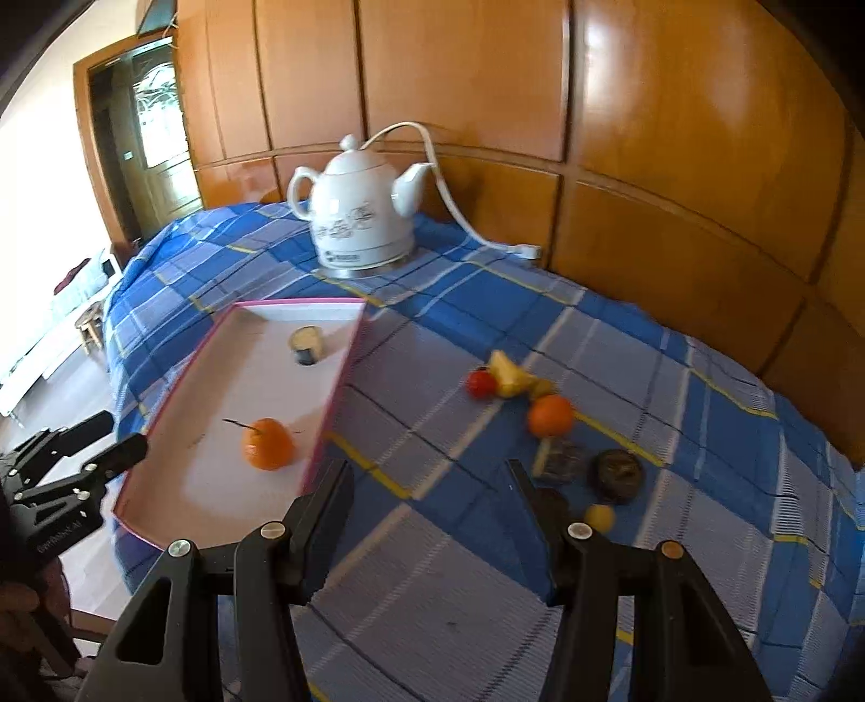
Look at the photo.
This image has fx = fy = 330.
Q1. Which direction, left or right, in the image should the yellow wedge be carried to place it onto the dark cut stub?
A1. Left.

Q2. After mirroring the image horizontally, which of the two has the larger x coordinate, the white ceramic kettle or the yellow wedge?
A2. The white ceramic kettle.

